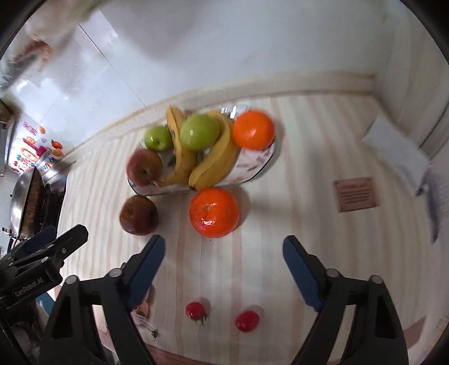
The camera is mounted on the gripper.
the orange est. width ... 6.1 centimeters
